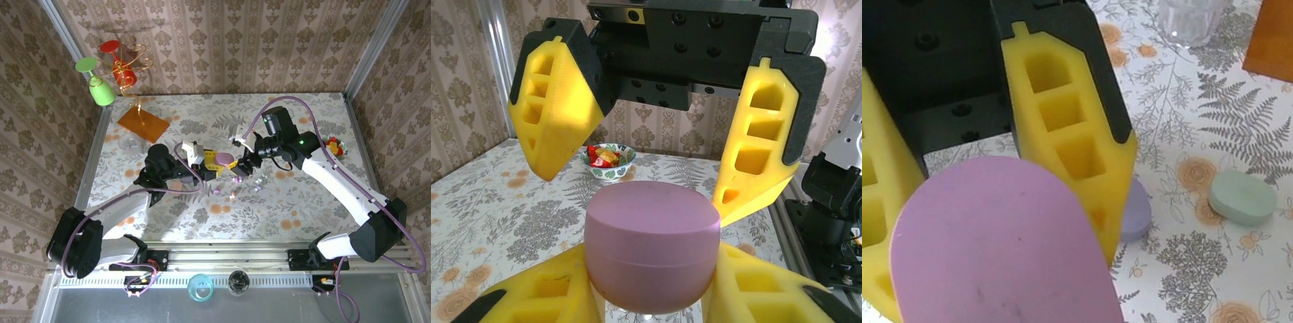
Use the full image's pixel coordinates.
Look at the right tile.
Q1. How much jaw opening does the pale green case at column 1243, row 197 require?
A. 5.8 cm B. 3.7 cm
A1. A

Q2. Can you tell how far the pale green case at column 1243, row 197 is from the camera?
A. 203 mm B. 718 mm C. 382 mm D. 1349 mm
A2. C

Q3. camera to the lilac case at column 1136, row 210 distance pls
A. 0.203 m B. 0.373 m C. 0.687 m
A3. B

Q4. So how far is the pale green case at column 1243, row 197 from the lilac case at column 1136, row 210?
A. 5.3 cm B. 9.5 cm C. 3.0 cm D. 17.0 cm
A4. B

